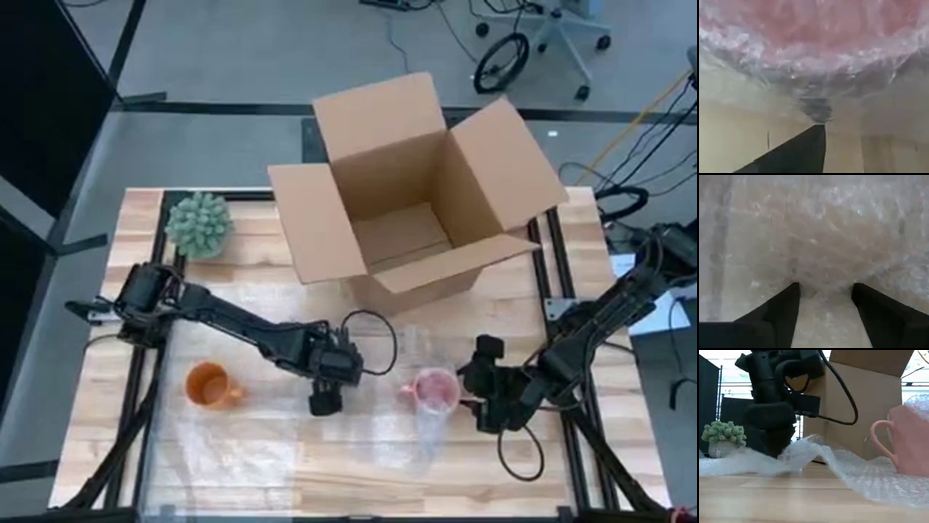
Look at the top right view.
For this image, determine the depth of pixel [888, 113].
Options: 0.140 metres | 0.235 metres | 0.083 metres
0.140 metres
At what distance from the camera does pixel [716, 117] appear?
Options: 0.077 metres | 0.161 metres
0.161 metres
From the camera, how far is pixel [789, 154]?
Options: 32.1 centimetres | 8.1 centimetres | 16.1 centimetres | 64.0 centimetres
8.1 centimetres
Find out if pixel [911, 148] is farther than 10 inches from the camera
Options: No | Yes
No
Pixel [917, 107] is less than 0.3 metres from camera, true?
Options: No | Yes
Yes
